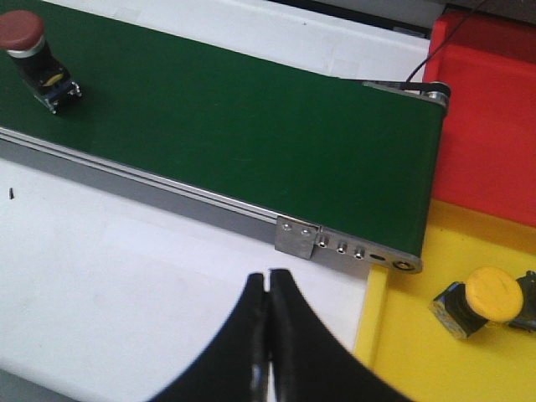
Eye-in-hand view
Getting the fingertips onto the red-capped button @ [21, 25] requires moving 0.183 meters to the left, 0.078 meters up and 0.227 meters forward.
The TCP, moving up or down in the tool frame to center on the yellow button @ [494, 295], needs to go 0.096 meters down.
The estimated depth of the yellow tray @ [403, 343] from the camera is 0.342 meters.
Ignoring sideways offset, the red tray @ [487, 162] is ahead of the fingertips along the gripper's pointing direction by 0.313 meters.
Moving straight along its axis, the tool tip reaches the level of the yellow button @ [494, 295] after 0.146 meters.
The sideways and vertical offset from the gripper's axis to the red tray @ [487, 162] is 0.221 meters to the right and 0.051 meters down.
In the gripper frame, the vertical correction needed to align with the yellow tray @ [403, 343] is 0.167 meters down.
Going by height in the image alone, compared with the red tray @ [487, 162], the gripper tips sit lower.
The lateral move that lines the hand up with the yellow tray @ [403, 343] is 0.109 meters to the right.
